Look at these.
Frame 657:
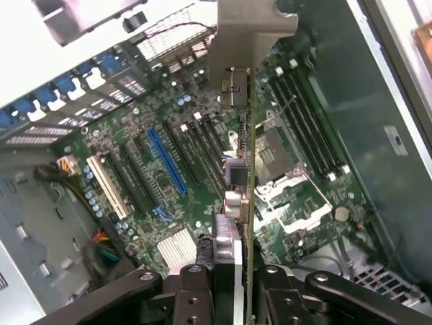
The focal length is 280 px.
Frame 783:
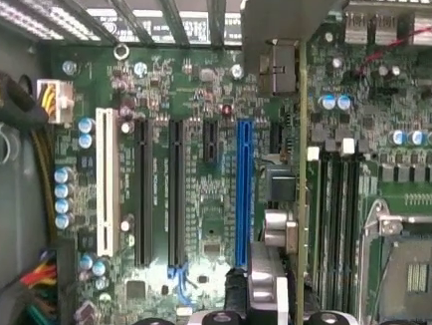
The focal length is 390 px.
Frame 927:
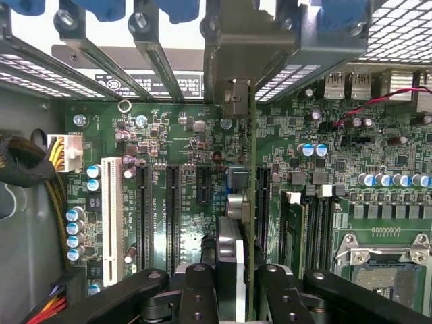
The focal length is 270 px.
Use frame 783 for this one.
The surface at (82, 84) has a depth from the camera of 241 mm.
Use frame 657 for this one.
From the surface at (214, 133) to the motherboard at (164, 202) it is 109 mm.
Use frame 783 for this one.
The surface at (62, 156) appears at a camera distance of 243 mm.
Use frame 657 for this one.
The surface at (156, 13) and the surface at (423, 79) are 383 mm apart.
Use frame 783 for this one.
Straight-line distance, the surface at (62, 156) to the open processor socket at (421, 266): 237 mm.
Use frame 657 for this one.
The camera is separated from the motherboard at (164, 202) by 365 mm.
